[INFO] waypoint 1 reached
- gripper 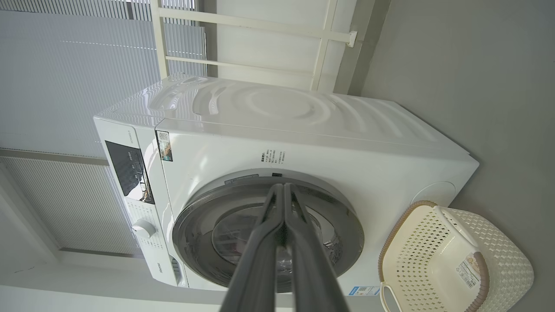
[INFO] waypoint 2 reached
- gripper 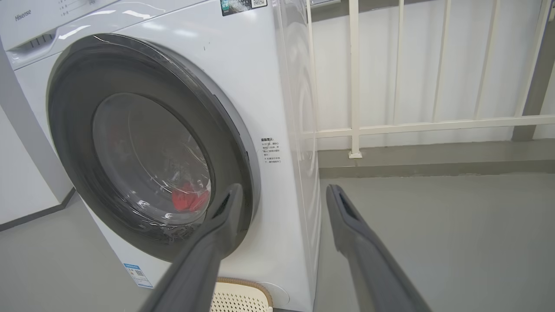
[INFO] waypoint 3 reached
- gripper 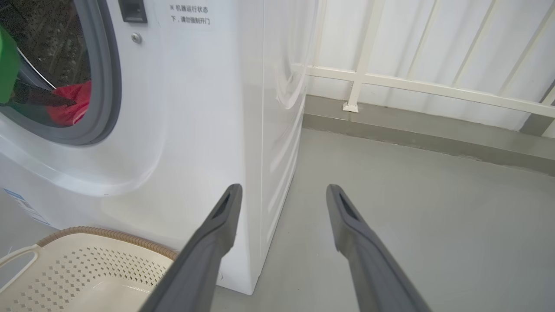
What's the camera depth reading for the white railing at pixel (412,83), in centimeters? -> Roughly 94.8 centimeters from the viewpoint.
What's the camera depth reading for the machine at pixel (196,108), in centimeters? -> It's roughly 18.2 centimeters from the lens.
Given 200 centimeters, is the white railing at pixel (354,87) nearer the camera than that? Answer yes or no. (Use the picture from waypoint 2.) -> yes
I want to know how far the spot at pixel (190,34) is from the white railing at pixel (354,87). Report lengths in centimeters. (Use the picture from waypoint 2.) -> They're about 104.0 centimeters apart.
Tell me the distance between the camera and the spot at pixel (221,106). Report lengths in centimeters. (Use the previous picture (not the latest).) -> The camera is 32.3 centimeters from the spot at pixel (221,106).
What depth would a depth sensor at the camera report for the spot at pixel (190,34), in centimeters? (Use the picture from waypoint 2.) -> It's roughly 31.6 centimeters from the lens.
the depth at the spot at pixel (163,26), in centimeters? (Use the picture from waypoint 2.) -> Around 32.0 centimeters.
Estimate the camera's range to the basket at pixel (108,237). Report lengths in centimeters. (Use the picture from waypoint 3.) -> Roughly 37.4 centimeters.
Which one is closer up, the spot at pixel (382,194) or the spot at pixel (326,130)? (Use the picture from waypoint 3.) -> The nearer one is the spot at pixel (382,194).
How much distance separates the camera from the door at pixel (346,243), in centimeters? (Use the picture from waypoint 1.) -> Its depth is about 53.7 centimeters.
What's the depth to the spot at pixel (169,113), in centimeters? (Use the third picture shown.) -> I'd say 19.4 centimeters.
